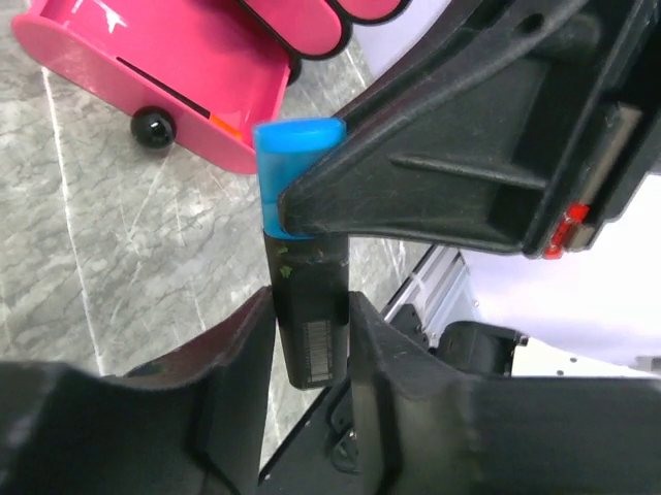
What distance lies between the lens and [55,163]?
25.5 cm

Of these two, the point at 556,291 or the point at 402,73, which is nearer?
the point at 402,73

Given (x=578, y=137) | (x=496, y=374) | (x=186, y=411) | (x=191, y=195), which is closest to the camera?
(x=186, y=411)

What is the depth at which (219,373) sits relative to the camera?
73mm

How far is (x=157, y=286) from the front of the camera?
0.291 m

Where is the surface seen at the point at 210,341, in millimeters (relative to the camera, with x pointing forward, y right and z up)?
(93, -27, -21)

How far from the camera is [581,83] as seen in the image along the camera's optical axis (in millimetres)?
104

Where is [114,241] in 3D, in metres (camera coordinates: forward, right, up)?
(0.274, -0.146, 0.006)

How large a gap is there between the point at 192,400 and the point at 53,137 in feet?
0.899

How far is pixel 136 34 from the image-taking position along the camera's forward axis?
0.980 ft

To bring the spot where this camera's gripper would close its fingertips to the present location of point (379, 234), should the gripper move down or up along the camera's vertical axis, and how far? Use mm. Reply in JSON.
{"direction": "up", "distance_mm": 22}

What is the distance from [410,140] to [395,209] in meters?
0.021

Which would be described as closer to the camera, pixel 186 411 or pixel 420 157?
pixel 186 411

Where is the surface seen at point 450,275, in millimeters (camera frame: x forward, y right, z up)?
(631, 190, -40)

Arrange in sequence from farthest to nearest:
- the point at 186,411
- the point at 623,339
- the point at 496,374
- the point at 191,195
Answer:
the point at 623,339, the point at 496,374, the point at 191,195, the point at 186,411

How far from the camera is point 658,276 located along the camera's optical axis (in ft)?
1.742

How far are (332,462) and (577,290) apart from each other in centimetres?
45.0

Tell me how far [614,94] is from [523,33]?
0.030m

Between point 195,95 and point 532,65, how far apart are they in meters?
0.285

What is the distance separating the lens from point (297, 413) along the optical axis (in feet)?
1.202

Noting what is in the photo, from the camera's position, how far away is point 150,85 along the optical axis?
10.24 inches

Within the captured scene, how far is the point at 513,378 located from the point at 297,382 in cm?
12.7

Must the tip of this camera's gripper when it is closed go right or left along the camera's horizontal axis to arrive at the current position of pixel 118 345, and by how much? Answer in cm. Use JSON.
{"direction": "left", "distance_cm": 13.3}

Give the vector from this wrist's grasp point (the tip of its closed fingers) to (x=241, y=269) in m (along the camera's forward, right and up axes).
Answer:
(0.198, -0.069, 0.001)

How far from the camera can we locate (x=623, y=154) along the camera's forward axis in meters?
0.113

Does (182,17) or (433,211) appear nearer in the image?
(433,211)

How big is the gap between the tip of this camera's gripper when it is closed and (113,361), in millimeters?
184
